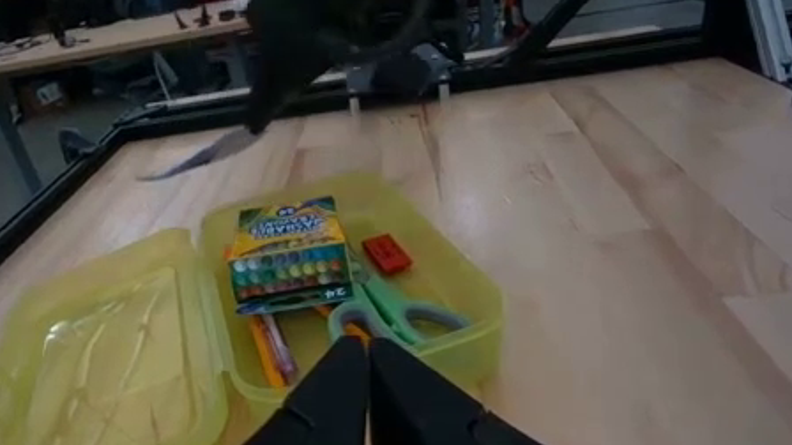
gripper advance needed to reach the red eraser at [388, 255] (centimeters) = 27.2
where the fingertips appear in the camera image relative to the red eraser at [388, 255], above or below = below
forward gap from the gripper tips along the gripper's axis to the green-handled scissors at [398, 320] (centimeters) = 19.2
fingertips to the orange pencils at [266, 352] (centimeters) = 21.1
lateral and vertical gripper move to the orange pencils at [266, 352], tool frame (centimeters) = left 4.2 / down 9.5
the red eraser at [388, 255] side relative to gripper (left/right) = right
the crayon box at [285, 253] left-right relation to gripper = left
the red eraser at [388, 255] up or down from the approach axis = down
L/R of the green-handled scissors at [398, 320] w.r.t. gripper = right
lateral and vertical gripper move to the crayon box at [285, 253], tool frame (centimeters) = left 3.3 / down 5.5
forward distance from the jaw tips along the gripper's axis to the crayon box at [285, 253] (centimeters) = 23.7
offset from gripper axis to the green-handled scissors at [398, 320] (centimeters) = right 3.2 / down 7.9
